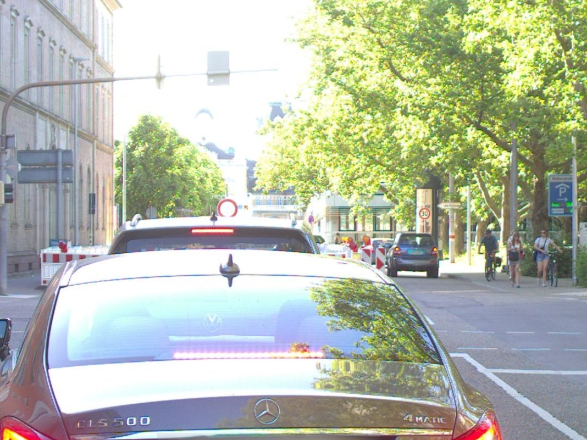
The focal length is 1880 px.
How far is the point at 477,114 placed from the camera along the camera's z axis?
227 ft

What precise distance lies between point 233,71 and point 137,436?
1675 inches

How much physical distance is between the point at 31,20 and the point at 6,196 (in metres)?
8.32

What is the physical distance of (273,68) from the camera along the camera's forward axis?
157 feet

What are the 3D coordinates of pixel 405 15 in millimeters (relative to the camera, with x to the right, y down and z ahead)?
(4221, -7651, 70805)

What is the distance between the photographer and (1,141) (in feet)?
160

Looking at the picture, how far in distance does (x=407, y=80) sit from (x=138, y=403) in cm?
6773

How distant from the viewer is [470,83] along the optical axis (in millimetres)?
65658

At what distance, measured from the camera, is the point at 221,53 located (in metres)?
48.0

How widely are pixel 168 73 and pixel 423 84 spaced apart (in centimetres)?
2199

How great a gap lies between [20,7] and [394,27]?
17789mm

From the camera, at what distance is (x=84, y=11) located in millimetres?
76810

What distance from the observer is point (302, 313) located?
7.63 meters

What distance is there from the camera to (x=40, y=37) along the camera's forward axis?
63.8 m

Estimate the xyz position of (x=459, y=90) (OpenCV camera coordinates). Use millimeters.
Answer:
(5829, -4535, 66345)

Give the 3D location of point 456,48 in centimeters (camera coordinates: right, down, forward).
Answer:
(569, -594, 6579)

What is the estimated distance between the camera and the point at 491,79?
2585 inches
